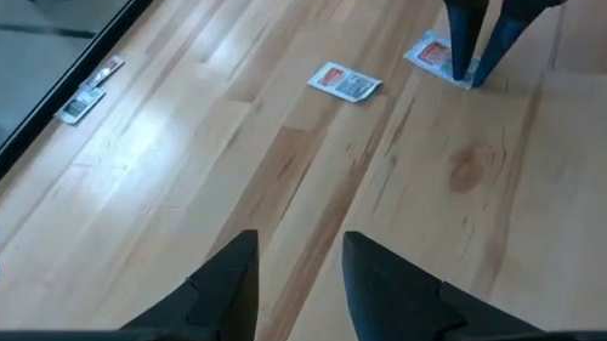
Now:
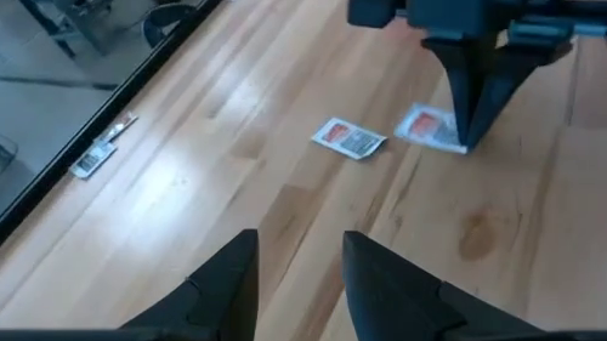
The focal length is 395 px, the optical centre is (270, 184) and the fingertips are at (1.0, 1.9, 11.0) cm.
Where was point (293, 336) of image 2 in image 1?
[296, 266]
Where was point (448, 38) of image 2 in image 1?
out of view
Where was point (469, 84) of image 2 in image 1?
[468, 25]
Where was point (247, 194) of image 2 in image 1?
[245, 136]
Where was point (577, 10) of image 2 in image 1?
out of view
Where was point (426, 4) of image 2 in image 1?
out of view
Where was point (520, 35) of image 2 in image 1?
out of view
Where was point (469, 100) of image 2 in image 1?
[467, 42]
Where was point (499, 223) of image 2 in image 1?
[486, 159]
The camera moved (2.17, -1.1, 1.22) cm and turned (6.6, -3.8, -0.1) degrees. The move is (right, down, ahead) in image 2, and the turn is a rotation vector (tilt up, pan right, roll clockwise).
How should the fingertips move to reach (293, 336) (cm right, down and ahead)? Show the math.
Match in image 1: (296, 266)
Lens distortion: small
Without the rotation = (296, 266) rotated by (-6.6, 3.8, 0.1) degrees = (324, 316)
Parallax in x = 324 - 293 = 31 px
Pixels from centre = 324 - 270 = 54 px
Depth = (focal length × move right - pixels from centre × move ahead) / parallax = (395 × 2.17 - 54 × 1.22) / 31 = (857.15 - 65.88) / 31 = 791.27 / 31 = 25.5 cm
Right of the camera = (x - centre x) × depth / focal length = (293 - 270) × 25.5 / 395 = 1.5 cm
Down from the camera = (y - centre y) × depth / focal length = (336 - 184) × 25.5 / 395 = 9.8 cm
From the fingertips = (right, down, depth) - fingertips = (1.5, 9.8, 25.5) - (1.0, 1.9, 11.0) = (0.5, 7.9, 14.5) cm
Between the fingers? no
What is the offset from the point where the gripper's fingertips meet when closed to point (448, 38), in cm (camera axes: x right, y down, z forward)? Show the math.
Match in image 1: out of view, so can't triangulate
Depth ≈ 23.3 cm
Right of the camera = (x - centre x) × depth / focal length = (448 - 270) × 23.3 / 395 = 10.5 cm
Down from the camera = (y - centre y) × depth / focal length = (38 - 184) × 23.3 / 395 = -8.6 cm
From the fingertips = (right, down, depth) - fingertips = (10.5, -8.6, 23.3) - (1.0, 1.9, 11.0) = (9.5, -10.5, 12.3) cm
Between the fingers? no
